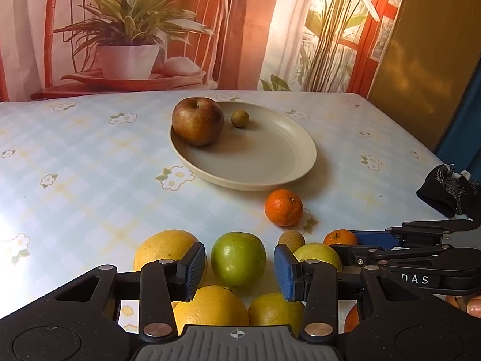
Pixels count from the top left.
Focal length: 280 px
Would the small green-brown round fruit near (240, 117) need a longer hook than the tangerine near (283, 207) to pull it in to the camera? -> yes
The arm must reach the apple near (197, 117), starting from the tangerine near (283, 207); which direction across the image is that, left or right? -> left
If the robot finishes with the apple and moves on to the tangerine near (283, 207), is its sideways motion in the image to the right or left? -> right
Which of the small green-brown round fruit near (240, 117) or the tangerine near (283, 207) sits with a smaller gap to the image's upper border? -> the small green-brown round fruit
